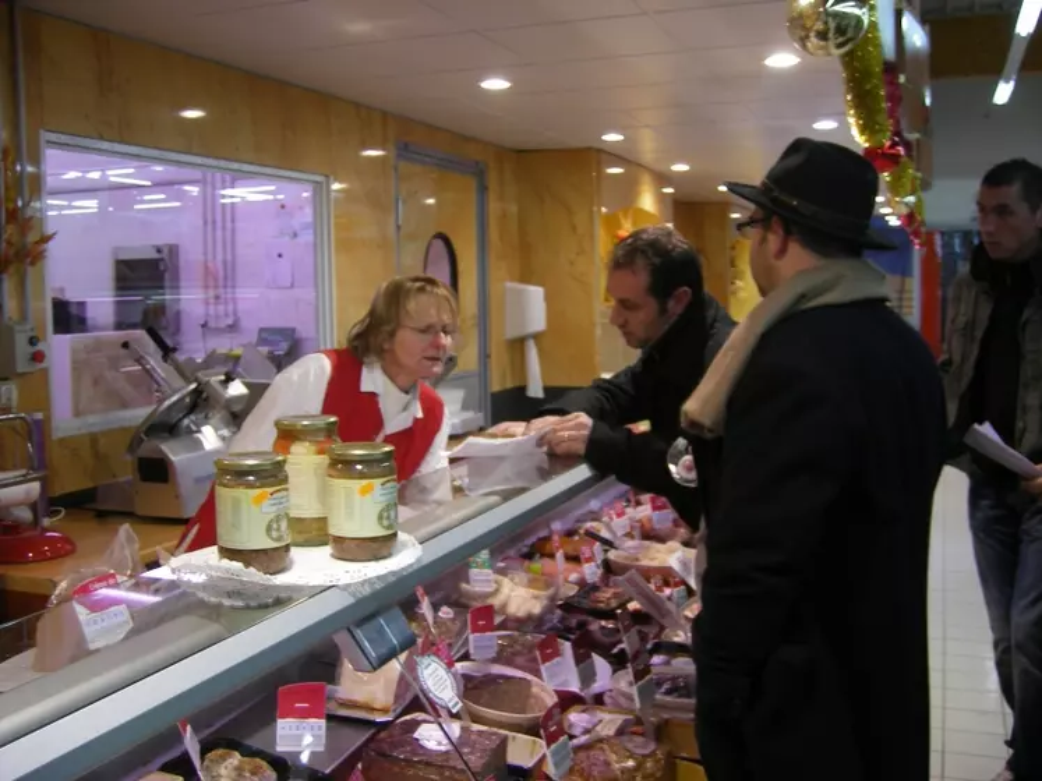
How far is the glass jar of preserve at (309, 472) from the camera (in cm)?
157.0
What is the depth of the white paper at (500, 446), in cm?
249.4
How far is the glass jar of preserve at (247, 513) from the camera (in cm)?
139.1
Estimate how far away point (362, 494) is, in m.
1.48
